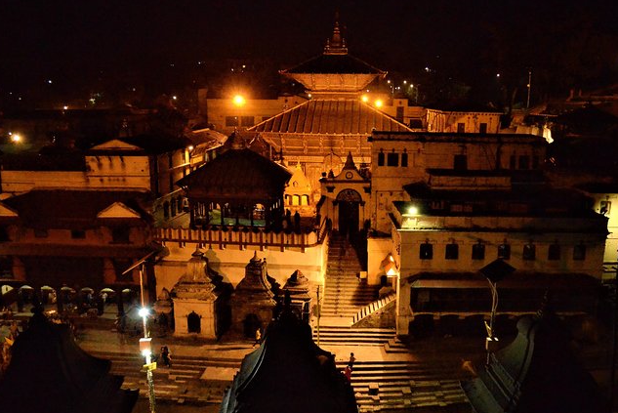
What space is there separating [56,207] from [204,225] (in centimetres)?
1115

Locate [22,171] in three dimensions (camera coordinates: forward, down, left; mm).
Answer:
(41992, -2598, 21142)

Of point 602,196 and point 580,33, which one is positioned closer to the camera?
point 602,196

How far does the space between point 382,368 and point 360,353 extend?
66.1 inches

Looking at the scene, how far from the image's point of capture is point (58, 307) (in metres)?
36.8

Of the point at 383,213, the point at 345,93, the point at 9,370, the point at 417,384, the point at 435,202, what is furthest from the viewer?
the point at 345,93

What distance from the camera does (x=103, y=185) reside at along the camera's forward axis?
4181cm

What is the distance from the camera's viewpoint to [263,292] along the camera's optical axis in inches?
1306

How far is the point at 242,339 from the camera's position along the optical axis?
3317 centimetres

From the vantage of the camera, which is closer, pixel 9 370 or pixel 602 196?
pixel 9 370

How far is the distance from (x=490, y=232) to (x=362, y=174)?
13.5 m

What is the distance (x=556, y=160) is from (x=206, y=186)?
101 ft

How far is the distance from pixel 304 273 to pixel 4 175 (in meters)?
24.2

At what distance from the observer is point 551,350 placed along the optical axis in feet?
33.7

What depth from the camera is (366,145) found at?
45627mm

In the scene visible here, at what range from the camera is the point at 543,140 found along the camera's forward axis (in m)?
40.0

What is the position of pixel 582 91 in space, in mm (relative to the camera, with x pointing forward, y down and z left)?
(71584, -14650, -34764)

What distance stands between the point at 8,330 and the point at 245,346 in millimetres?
13590

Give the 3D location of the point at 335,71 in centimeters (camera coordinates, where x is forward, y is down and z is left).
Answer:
(4792, -1142, -224)

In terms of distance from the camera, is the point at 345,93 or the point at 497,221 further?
the point at 345,93

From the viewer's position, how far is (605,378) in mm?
27917

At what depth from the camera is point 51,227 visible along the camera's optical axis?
38.2 m

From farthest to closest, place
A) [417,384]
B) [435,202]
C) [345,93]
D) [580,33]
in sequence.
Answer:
[580,33]
[345,93]
[435,202]
[417,384]
